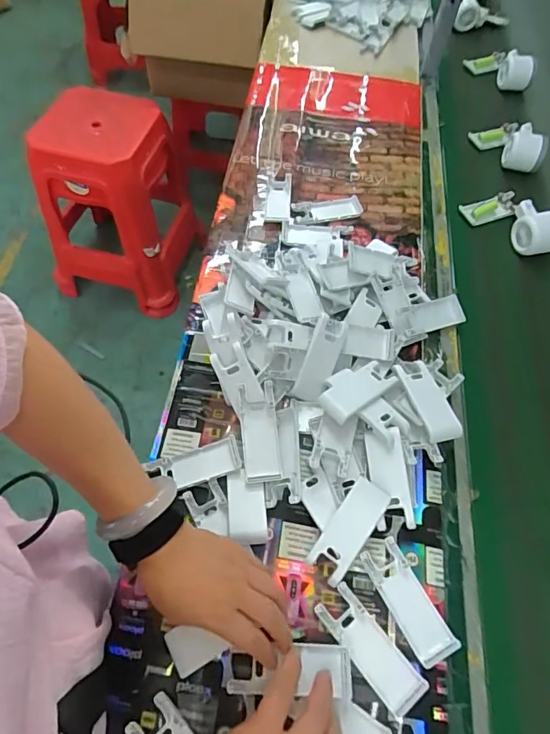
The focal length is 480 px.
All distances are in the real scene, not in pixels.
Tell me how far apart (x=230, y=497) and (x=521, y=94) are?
941 mm

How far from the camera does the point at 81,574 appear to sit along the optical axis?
1.380 ft

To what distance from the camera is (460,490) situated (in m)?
0.532

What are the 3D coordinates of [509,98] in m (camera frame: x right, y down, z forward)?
(0.452, -0.518, 0.913)

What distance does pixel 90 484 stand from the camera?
0.364 metres

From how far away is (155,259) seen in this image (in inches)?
52.74

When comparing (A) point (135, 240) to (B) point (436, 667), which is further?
(A) point (135, 240)

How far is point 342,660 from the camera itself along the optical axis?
0.434 m

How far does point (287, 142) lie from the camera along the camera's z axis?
2.601 feet

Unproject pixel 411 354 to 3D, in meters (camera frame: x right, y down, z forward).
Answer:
(0.171, -0.016, 0.606)

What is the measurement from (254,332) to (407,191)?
0.378 meters

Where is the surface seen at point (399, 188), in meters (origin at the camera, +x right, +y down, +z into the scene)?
(0.197, -0.283, 0.750)

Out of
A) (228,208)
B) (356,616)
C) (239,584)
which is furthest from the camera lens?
(228,208)

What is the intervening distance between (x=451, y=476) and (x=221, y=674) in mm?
303

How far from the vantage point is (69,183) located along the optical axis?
3.827ft

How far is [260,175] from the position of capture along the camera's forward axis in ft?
2.450

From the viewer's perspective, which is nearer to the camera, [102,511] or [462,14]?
[102,511]

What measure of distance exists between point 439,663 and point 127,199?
3.682 feet

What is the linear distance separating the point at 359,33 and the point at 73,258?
990 mm

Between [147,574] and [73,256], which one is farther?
[73,256]

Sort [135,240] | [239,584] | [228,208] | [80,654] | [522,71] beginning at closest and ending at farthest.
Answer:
[80,654] < [239,584] < [228,208] < [522,71] < [135,240]

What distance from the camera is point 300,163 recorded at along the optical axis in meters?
0.776

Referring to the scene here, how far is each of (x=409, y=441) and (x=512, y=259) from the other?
35.9 cm
